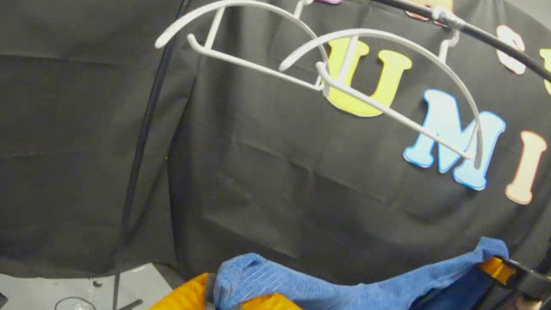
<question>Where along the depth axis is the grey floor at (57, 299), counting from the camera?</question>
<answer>26.0 in</answer>
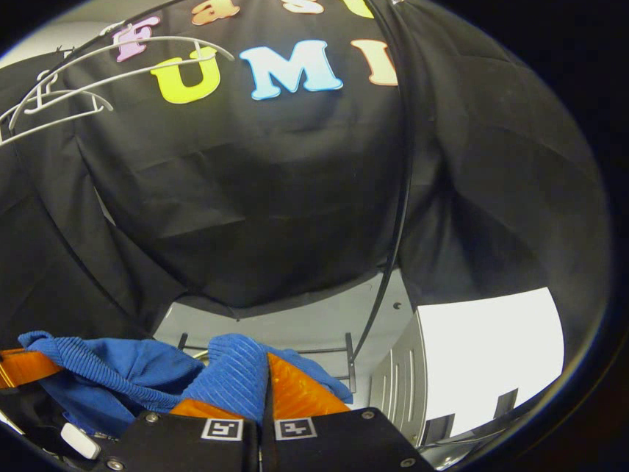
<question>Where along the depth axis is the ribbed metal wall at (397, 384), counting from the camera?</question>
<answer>19.2 in</answer>
